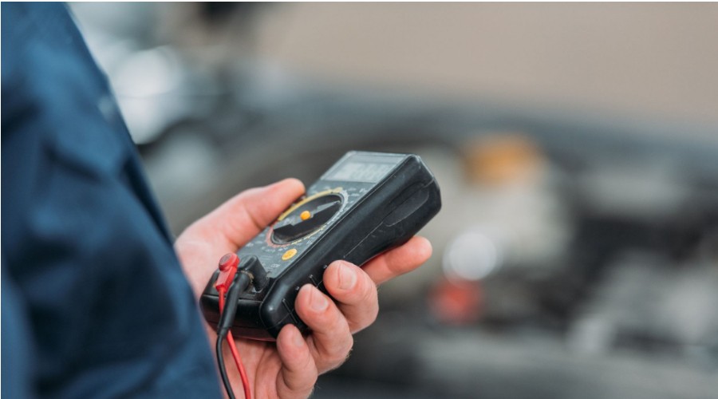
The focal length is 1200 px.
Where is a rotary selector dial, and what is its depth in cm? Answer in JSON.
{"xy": [305, 218], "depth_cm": 59.1}
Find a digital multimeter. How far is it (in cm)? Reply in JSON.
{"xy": [329, 235], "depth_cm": 56.5}
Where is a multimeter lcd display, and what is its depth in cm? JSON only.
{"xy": [362, 168], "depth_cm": 61.8}
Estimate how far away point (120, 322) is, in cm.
43.9
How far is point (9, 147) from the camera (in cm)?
42.7
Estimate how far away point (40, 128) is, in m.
0.426
